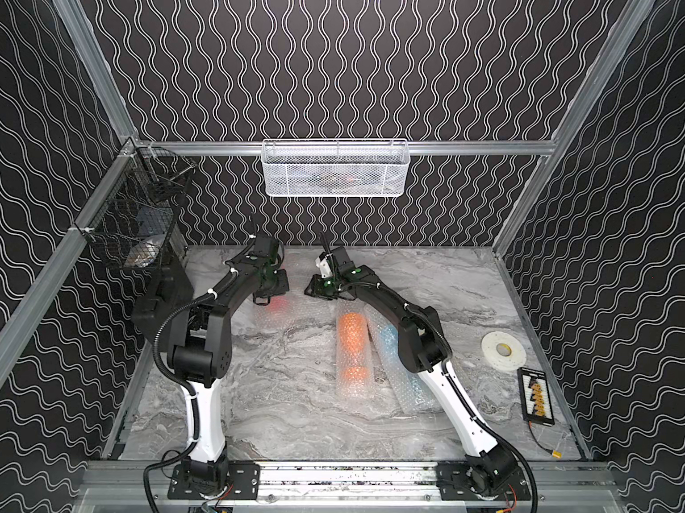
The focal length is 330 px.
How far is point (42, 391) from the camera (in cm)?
64.6
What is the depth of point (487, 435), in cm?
67.8
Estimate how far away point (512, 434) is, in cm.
82.7
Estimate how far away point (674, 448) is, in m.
0.625
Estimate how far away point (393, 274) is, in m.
1.159
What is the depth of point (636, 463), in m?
0.705
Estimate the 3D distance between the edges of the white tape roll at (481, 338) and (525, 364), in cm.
12.7
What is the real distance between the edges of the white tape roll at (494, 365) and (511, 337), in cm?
10.6
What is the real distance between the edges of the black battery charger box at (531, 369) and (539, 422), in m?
0.138
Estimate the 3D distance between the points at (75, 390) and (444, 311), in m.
1.002
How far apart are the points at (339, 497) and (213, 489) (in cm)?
27.7
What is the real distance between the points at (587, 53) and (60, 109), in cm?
118.9
